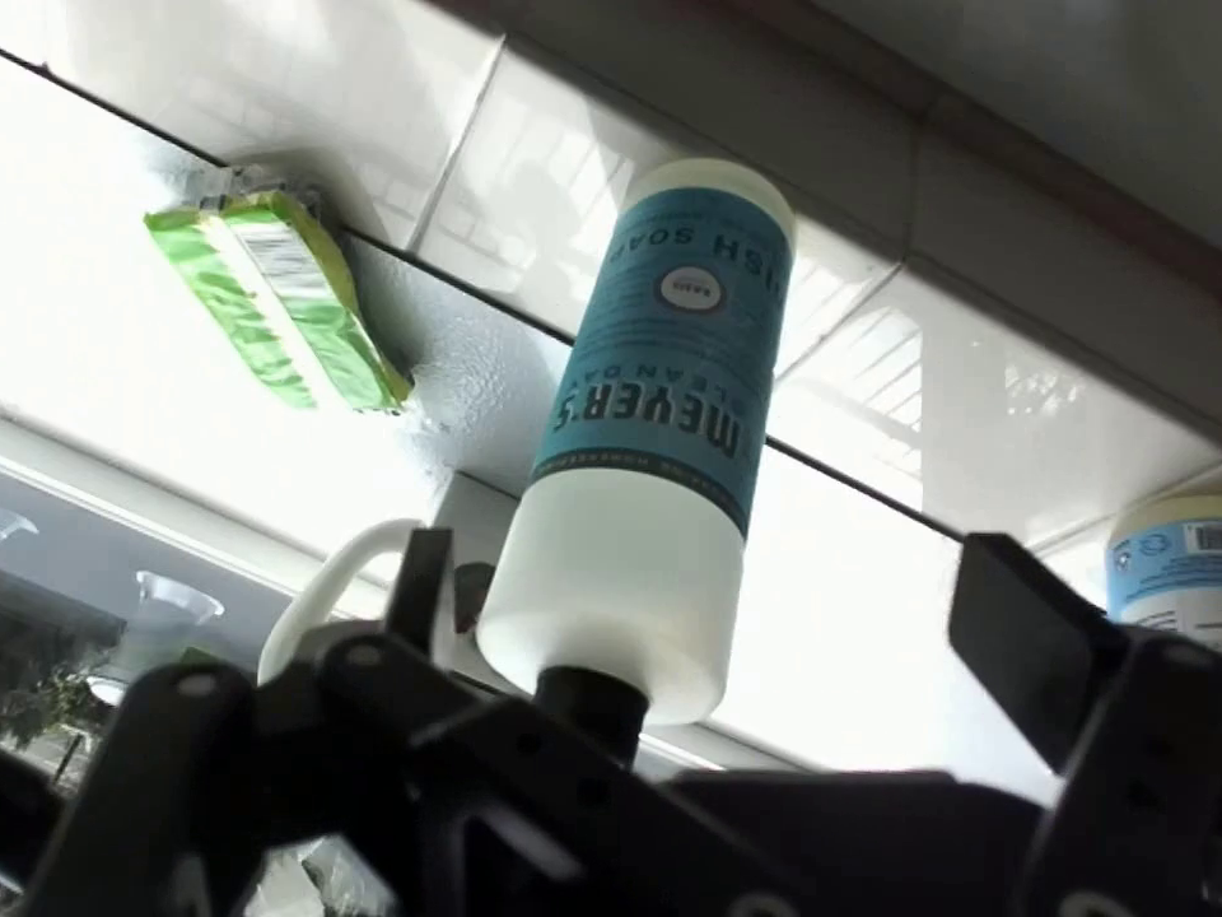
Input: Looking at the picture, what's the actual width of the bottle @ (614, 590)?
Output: 5.4 centimeters
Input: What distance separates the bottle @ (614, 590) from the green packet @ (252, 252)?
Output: 23.9 centimeters
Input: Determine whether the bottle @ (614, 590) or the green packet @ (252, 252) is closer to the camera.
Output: the bottle
